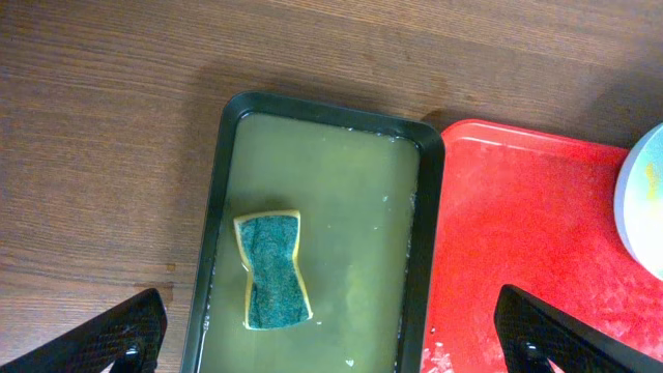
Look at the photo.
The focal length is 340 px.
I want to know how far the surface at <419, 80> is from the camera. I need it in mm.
337 millimeters.
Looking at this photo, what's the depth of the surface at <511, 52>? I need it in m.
0.358 meters.
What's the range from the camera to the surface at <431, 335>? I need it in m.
0.319 meters.
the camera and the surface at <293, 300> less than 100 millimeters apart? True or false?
False.
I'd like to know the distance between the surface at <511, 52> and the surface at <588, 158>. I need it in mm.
141 millimeters.
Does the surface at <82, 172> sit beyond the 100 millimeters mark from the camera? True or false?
True.
